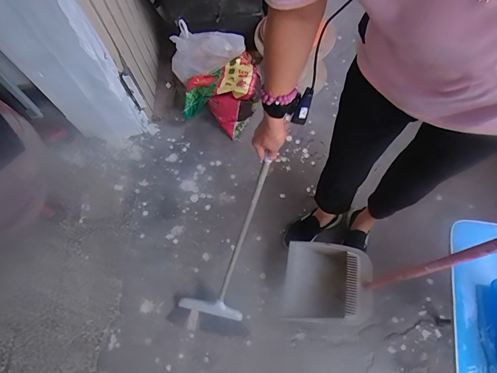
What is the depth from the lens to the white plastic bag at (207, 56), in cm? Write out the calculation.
Edge pixels: (169, 37), (244, 38)
Real size across the view ≈ 32.3 cm
Apparent size = √((244 - 169)² + (38 - 37)²) = 75 px
Focal length ≈ 340 px
Depth = focal length · real size / apparent size = 340 · 32.3 / 75 = 146.4 cm
